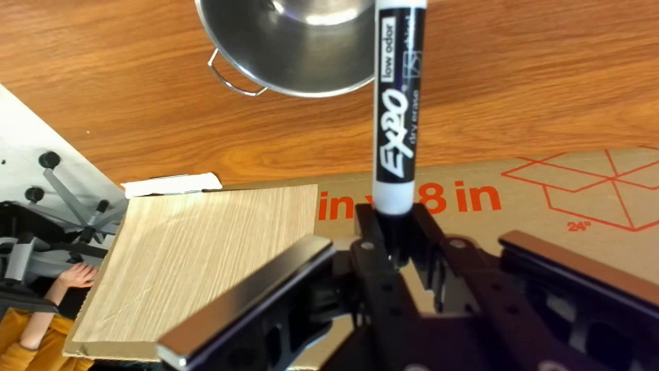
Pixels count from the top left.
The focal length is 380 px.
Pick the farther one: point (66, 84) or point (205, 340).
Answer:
Point (66, 84) is deeper.
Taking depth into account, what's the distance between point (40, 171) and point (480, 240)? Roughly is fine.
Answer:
Around 2070 mm.
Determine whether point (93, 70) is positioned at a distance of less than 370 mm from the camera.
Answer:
yes
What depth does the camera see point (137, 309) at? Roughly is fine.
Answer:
Somewhere near 348 mm.
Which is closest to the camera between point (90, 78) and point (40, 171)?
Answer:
Point (90, 78) is closer.
